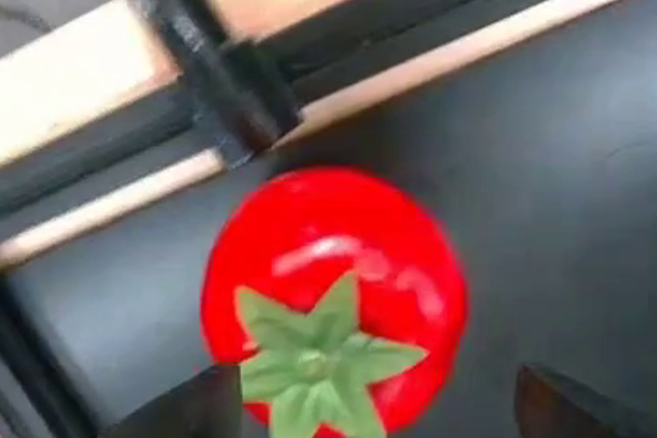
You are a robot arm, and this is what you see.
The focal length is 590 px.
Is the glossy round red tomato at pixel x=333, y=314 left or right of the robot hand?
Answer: Hmm, left.
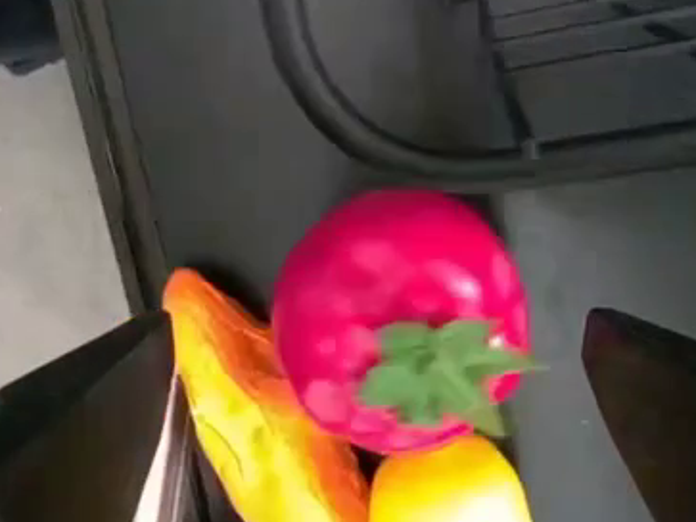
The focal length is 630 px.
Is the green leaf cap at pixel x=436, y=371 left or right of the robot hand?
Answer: Hmm, right.
